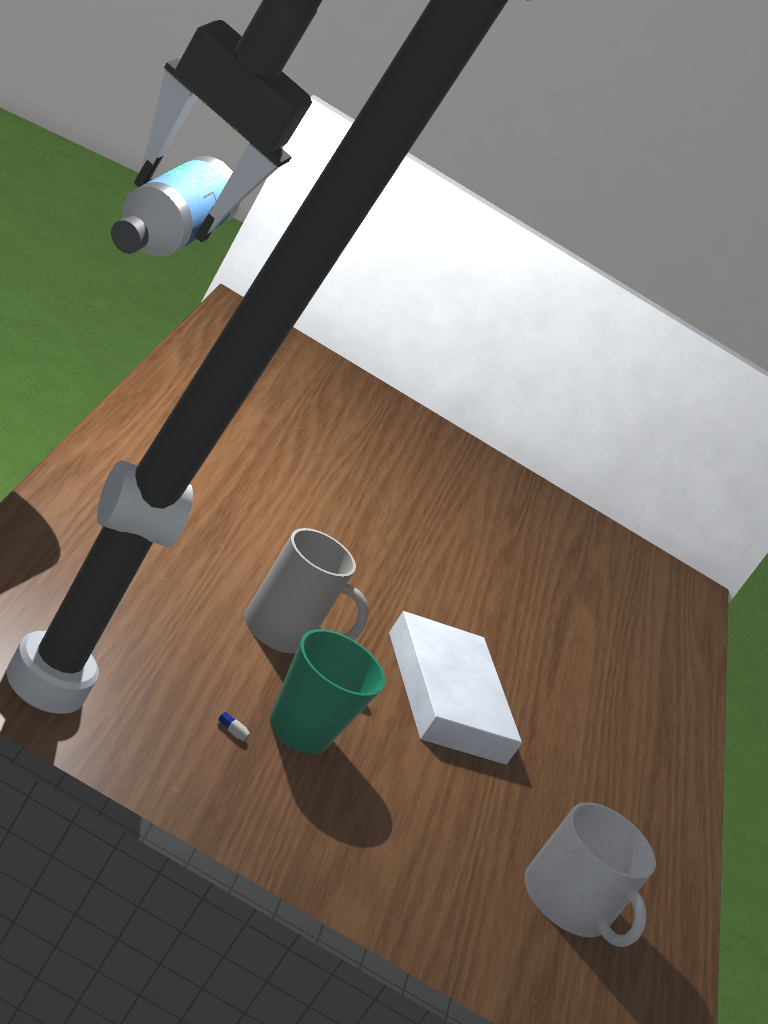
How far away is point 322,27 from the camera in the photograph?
13.640 ft

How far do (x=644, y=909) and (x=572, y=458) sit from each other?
35.14 inches

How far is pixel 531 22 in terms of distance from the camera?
4.19m

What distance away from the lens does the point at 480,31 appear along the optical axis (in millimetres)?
1065

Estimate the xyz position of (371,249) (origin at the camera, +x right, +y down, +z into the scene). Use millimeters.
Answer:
(-16, -335, 2209)

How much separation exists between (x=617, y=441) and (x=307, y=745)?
0.87 meters

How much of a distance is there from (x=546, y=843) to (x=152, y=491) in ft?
1.65

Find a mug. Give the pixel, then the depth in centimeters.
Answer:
[588, 881], 148.7 centimeters

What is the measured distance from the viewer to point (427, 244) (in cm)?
219.2

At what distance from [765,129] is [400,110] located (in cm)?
348.6

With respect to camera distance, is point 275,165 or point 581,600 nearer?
point 275,165

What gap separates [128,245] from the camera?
1489 mm

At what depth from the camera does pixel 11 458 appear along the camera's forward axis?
296.6 centimetres

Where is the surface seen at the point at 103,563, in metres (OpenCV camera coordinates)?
(-0.217, 0.040, 1.339)

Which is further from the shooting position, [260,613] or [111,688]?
[260,613]

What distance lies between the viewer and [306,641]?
4.999ft

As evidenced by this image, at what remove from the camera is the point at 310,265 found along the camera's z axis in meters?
1.17

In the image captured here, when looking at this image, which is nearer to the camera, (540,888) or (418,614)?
(540,888)

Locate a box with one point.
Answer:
[454, 688]
